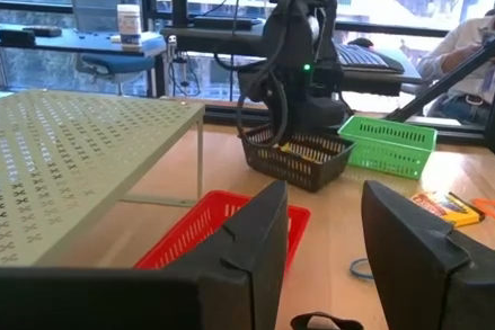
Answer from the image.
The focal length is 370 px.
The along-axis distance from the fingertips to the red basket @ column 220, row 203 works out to 10 inches.
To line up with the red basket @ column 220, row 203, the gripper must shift left.
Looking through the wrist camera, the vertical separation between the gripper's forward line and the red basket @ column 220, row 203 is 6 inches down.
